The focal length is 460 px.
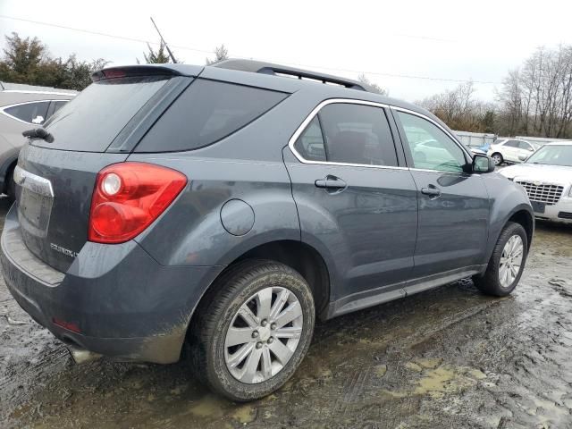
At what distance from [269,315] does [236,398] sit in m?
0.45

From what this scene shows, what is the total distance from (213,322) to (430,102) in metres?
63.3

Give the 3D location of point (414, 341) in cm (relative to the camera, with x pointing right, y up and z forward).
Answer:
(91, -91, 326)

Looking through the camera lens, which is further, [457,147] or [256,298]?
[457,147]

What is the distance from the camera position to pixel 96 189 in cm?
201

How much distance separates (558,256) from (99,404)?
5847 millimetres

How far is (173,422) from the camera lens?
2275 millimetres

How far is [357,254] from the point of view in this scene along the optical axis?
2.76 m

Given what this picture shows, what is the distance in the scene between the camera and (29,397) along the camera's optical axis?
2.41m

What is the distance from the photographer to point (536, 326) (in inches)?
143

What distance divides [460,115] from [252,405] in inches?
2235

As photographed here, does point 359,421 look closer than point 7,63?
Yes

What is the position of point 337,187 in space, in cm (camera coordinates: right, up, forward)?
(29, 16, 261)

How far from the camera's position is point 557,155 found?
8680 mm

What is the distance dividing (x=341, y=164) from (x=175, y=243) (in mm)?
1163

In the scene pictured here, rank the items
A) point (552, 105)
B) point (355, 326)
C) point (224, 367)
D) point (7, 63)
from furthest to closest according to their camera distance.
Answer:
point (552, 105) → point (7, 63) → point (355, 326) → point (224, 367)

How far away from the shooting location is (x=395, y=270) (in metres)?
3.07

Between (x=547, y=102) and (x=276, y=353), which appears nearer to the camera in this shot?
(x=276, y=353)

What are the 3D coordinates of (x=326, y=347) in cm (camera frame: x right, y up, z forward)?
(28, -91, 313)

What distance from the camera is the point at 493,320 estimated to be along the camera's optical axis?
374cm

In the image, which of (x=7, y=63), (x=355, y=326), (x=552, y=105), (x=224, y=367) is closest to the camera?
(x=224, y=367)

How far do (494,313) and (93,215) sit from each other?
334 cm

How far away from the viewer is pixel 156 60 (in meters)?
22.9
